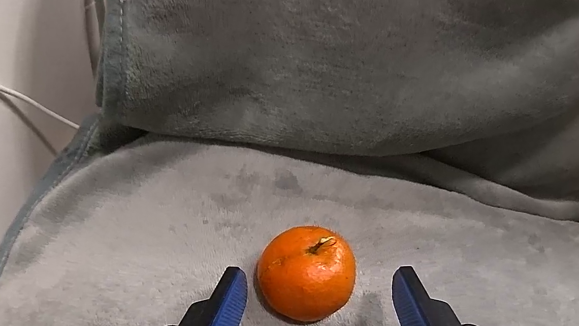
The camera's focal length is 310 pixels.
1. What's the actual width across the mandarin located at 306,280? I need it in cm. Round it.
The mandarin located at 306,280: about 4cm.
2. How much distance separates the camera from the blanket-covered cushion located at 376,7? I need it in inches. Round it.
5in from the camera.
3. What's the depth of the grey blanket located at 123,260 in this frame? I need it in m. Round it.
Roughly 0.12m.
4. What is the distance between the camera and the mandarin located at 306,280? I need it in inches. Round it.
Depth: 4in.
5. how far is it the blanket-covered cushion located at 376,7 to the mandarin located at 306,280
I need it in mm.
The distance is about 129mm.
